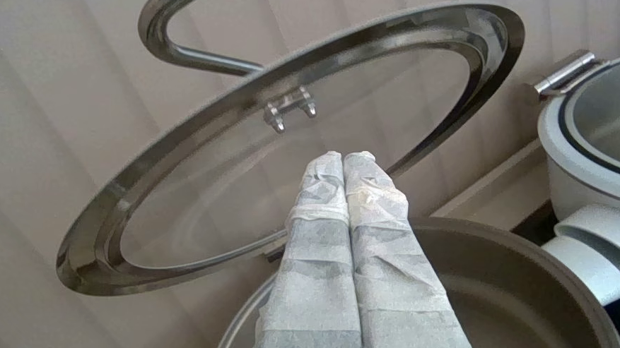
- depth of the pot seen at (x=558, y=332) (centimetres): 36.3
- more distant: the surface at (x=445, y=195) or the surface at (x=502, y=260): surface at (x=445, y=195)
- direct distance the surface at (x=502, y=260)–the pot seen at (x=558, y=332) (centimetres): 7.0
- the surface at (x=610, y=189) depth value (centimetres): 39.2
